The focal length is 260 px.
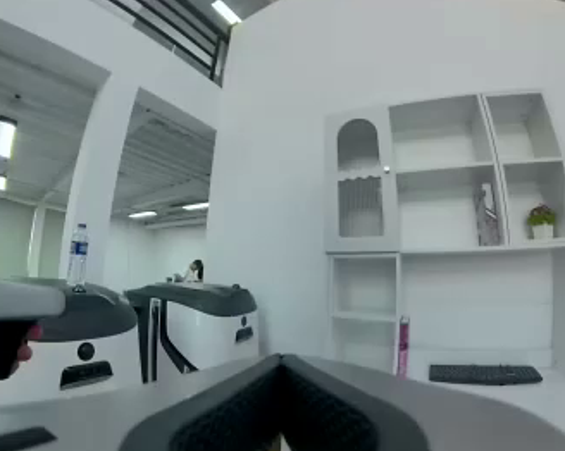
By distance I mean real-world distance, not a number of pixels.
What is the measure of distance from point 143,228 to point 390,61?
6966 millimetres

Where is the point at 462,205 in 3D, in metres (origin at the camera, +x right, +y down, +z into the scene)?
(0.855, -0.090, 1.085)

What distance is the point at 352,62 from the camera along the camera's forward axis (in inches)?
61.49

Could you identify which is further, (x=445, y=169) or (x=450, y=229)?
(x=450, y=229)

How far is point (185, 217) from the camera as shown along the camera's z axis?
5.63 m

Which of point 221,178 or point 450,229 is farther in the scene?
point 221,178

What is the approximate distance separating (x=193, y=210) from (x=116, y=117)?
153.81 inches

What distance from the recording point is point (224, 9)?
396.2 centimetres

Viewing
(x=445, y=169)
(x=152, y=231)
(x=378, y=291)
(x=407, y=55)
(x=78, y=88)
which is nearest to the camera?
(x=445, y=169)

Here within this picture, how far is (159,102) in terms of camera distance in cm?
181.3

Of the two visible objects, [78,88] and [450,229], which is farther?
[78,88]

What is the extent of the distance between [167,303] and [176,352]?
0.769 ft

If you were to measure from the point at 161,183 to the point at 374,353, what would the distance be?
14.811 feet

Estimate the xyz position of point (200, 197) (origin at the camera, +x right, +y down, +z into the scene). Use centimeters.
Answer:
(-153.6, -53.2, 469.1)

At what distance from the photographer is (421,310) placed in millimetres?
1128

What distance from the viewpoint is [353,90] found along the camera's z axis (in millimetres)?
1524

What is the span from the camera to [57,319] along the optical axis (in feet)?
1.83

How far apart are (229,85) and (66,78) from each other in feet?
4.92

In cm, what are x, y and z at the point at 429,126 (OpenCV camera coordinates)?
(76.9, -51.2, 119.2)

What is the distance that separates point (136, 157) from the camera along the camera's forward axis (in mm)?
3361

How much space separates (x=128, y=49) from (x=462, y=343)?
274.6 cm

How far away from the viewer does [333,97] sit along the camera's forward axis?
5.239 ft

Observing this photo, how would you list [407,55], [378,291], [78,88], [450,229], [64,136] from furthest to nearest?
[64,136], [78,88], [407,55], [378,291], [450,229]
